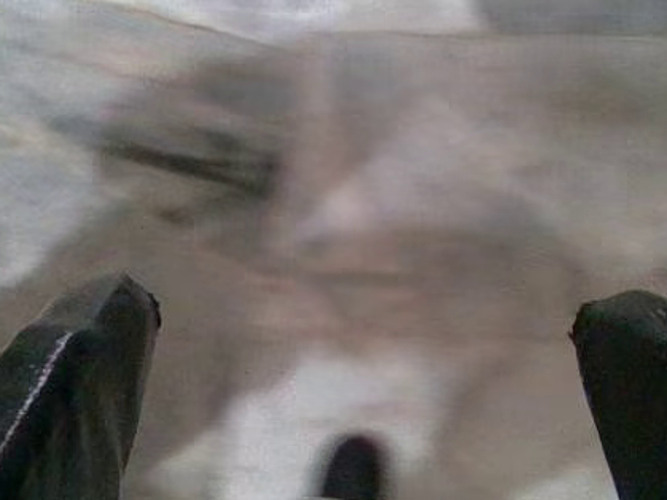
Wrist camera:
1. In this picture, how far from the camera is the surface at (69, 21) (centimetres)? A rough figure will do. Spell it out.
Seventy-five centimetres.
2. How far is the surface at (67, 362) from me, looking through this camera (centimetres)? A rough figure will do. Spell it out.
Seven centimetres.
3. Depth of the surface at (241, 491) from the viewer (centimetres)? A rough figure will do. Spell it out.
Sixty-two centimetres.
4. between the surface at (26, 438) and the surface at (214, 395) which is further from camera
The surface at (214, 395).
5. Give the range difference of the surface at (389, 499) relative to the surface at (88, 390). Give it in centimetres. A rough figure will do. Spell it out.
Fifty-six centimetres.
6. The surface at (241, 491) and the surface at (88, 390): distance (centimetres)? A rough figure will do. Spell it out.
Sixty centimetres.
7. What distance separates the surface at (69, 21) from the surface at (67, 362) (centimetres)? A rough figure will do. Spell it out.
Seventy-nine centimetres.
